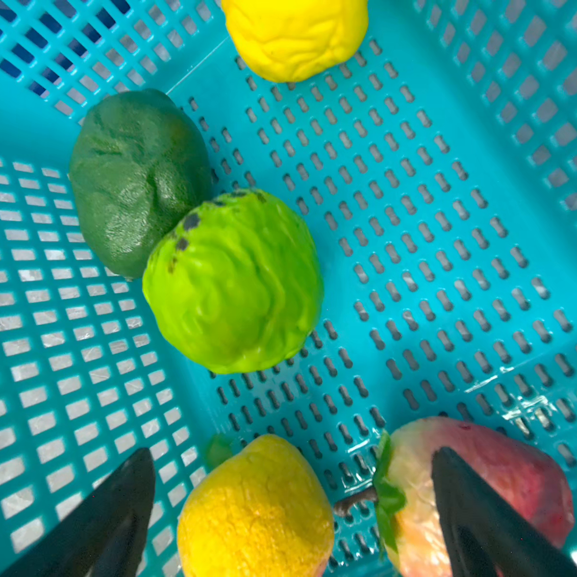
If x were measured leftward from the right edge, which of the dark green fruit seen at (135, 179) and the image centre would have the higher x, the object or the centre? the object
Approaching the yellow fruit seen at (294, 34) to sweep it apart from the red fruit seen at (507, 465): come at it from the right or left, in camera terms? right
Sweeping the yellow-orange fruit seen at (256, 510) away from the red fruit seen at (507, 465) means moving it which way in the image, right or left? left
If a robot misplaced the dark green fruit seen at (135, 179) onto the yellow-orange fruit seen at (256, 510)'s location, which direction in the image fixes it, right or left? left
